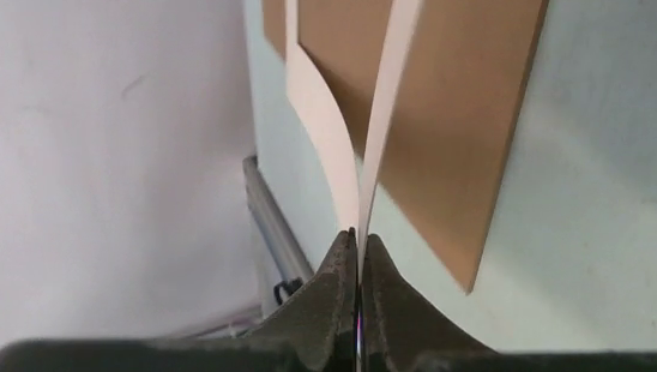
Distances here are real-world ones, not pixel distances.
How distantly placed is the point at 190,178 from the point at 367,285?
0.60 meters

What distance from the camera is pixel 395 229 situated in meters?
0.28

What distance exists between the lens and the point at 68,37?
1.752 feet

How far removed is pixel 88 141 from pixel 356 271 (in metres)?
0.56

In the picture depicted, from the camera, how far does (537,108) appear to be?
0.15 meters

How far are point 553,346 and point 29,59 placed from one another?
54.9 centimetres

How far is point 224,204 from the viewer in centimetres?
71.8

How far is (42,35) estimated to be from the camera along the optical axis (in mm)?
525

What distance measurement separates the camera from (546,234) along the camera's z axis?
0.540 feet

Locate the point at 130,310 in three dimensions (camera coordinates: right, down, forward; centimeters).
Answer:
(-28.1, 17.7, 75.4)

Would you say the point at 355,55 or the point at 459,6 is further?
the point at 355,55

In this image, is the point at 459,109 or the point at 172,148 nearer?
the point at 459,109

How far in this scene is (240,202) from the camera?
2.386 ft

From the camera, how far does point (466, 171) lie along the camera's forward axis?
0.655 ft

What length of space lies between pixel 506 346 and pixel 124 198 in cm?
56.0

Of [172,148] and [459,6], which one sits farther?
[172,148]

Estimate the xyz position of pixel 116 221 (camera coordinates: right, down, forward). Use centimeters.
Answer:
(-26.5, 4.5, 67.0)
